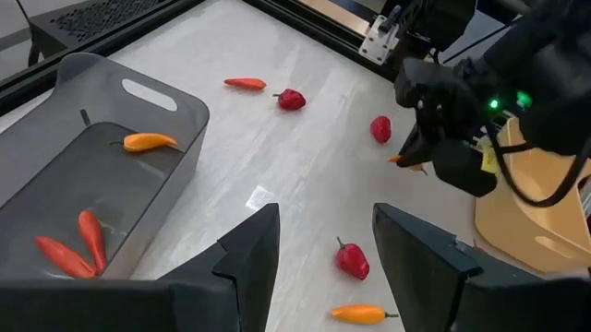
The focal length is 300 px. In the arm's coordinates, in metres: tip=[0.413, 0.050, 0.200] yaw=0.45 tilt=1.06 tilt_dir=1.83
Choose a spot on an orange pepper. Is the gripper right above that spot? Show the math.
Orange pepper: pixel (148, 141)
Going straight down, the gripper lands at: (236, 329)
Offset right in the image ≈ -0.119 m
Offset up in the image ≈ 0.170 m
Image right, in the arm's axes = (cos(yaw), sin(yaw)) = (cos(0.45), sin(0.45)) = (0.900, 0.435)
Image up, in the arm's axes = (-sin(yaw), cos(yaw)) = (-0.435, 0.900)
Move = offset right × image right + offset up × image up = -0.119 × (0.900, 0.435) + 0.170 × (-0.435, 0.900) = (-0.181, 0.101) m
New position = tip + move = (0.413, 0.050) + (-0.181, 0.101) = (0.232, 0.151) m
Length of the move = √((-0.181)² + 0.101²) = 0.207 m
Lined up (within 0.02 m)? 0.207 ≥ 0.02, so no
